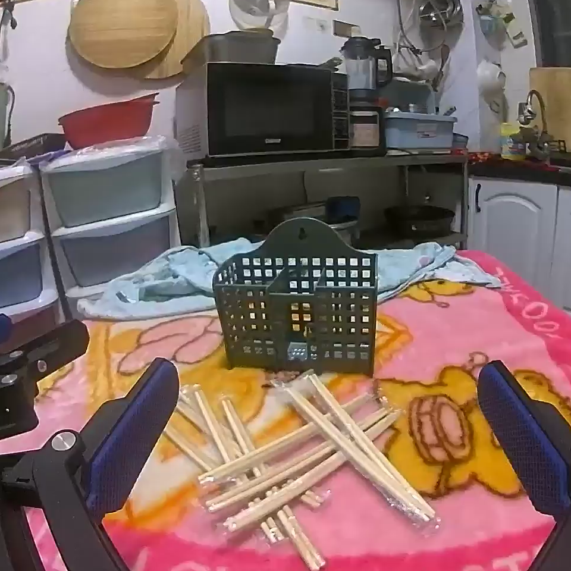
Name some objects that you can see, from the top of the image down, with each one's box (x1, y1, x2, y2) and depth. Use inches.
1. black blender: [340, 36, 393, 155], 45.3 in
2. black microwave oven: [175, 62, 350, 160], 34.1 in
3. red plastic basin: [58, 93, 158, 149], 28.2 in
4. white plastic storage bin: [384, 111, 457, 150], 52.5 in
5. white plastic storage bin: [42, 137, 172, 227], 28.8 in
6. white plastic storage bin: [57, 206, 173, 287], 31.6 in
7. dark green plastic basket: [213, 218, 377, 375], 14.7 in
8. light blue towel: [78, 239, 501, 320], 24.0 in

